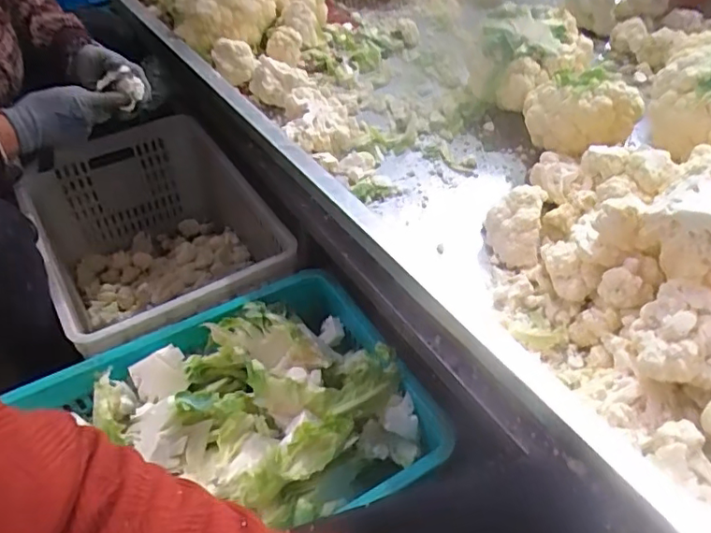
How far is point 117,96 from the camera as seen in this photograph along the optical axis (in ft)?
2.729

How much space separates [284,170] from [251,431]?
0.349 meters

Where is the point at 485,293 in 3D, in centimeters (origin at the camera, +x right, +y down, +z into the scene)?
(15.3, 3.1, 67.0)

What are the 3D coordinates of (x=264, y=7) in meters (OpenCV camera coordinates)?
(-0.156, -0.444, 0.987)

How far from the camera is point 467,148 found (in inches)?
35.34

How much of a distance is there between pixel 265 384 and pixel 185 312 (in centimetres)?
19.7

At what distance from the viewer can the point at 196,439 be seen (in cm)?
68.8

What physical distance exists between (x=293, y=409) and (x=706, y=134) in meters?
0.575

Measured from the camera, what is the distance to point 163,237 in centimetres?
124.7

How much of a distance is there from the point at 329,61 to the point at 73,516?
89.6 cm

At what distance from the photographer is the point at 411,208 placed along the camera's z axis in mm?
790

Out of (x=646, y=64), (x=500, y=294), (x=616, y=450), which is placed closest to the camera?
(x=616, y=450)

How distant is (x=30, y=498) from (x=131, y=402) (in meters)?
0.469

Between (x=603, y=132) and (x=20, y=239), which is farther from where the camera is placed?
(x=603, y=132)

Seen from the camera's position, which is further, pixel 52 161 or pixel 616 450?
pixel 52 161

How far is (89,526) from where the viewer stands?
324 mm

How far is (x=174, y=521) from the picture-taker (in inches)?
13.32

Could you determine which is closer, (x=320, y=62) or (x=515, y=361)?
(x=515, y=361)

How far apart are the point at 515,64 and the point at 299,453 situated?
64.5 cm

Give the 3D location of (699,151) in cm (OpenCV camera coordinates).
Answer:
(37.0, -12.3, 60.5)

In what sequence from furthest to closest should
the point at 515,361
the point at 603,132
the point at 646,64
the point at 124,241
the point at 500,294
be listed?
the point at 124,241 > the point at 646,64 > the point at 603,132 > the point at 500,294 > the point at 515,361

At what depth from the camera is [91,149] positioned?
3.620ft

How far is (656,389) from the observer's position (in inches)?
20.37
